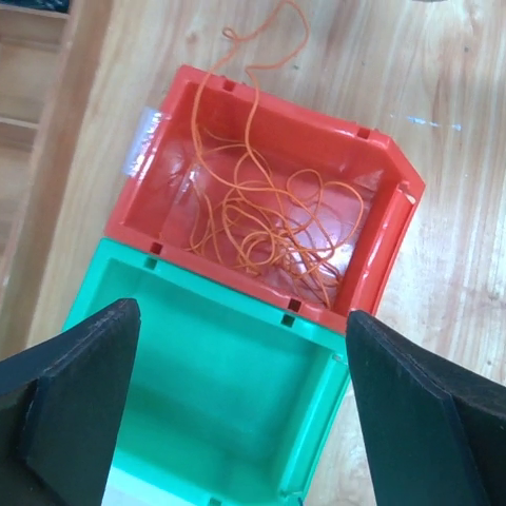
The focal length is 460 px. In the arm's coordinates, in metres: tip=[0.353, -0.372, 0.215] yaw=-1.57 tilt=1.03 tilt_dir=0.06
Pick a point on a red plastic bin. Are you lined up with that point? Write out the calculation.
Red plastic bin: pixel (305, 139)
Going straight down, the gripper lands at: (260, 320)
Error right in the picture: about 0.027 m
Error up in the picture: about 0.119 m
Picture right, in the arm's axes = (cos(yaw), sin(yaw)) = (cos(-1.57), sin(-1.57)) = (0.001, -1.000)
Picture up, in the arm's axes = (-sin(yaw), cos(yaw)) = (1.000, 0.001)
Move = error right * picture right + error up * picture up = 0.027 * (0.001, -1.000) + 0.119 * (1.000, 0.001) = (0.119, -0.027) m
Goal = tip + move = (0.353, -0.372) + (0.119, -0.027) = (0.472, -0.399) m
Length of the move = sqrt(0.119^2 + (-0.027)^2) = 0.122 m
Lined up (within 0.02 m)? 0.122 >= 0.02, so no
